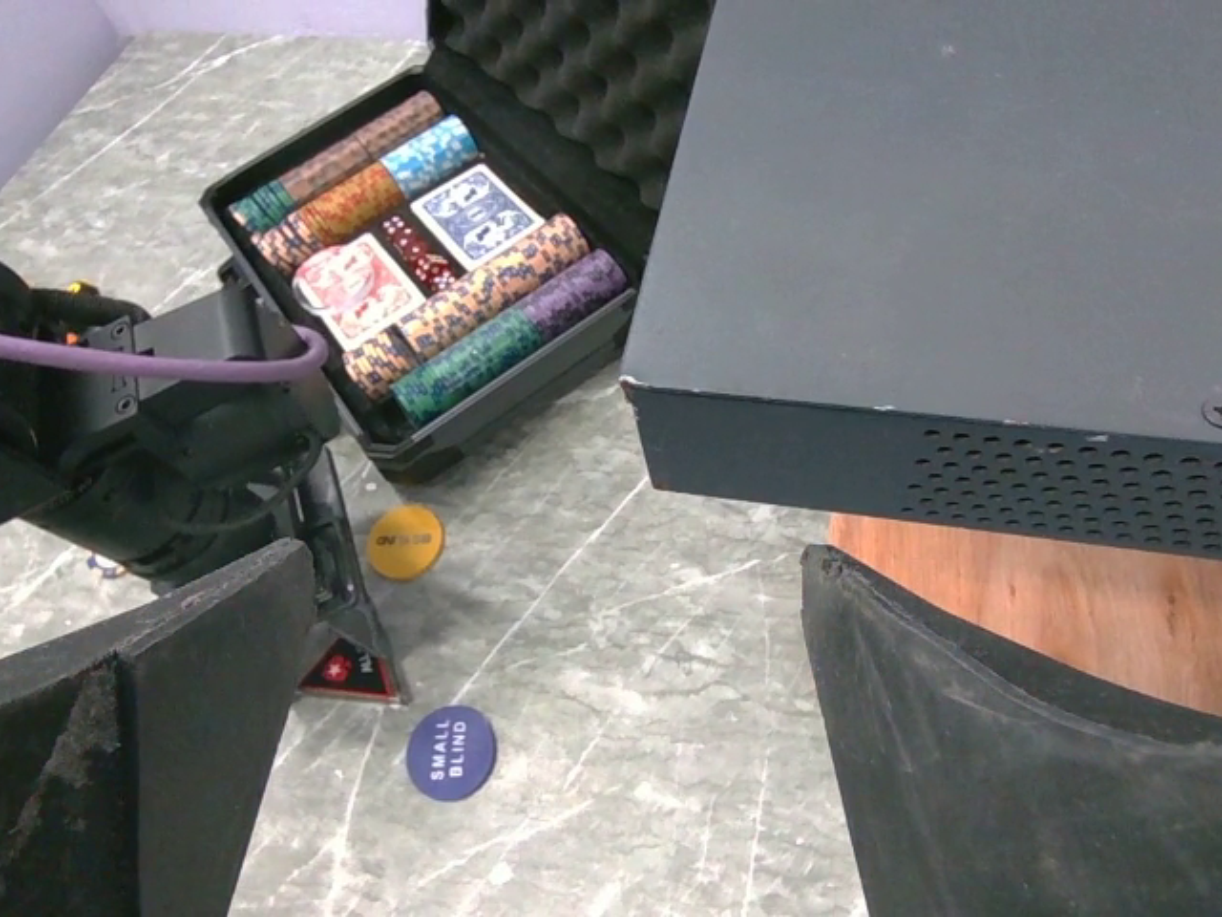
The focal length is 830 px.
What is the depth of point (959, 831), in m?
0.085
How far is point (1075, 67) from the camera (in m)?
0.175
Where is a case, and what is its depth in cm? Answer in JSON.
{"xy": [560, 75], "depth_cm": 56.2}
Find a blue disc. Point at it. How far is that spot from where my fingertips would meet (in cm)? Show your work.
Where the fingertips would meet: at (551, 559), depth ≈ 14.9 cm
Blue disc: at (453, 736), depth ≈ 43.8 cm
Ahead = object depth − fingertip depth = 43.8 − 14.9 = 28.9 cm
Right of the fingertips ≈ -6.3 cm
Down from the fingertips ≈ 13.0 cm
Total distance = √(ahead² + right² + down²) = √(28.9² + (-6.3)² + 13.0²) = 32.3 cm
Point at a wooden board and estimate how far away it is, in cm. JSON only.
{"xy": [1184, 629], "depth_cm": 39.2}
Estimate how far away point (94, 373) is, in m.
0.278
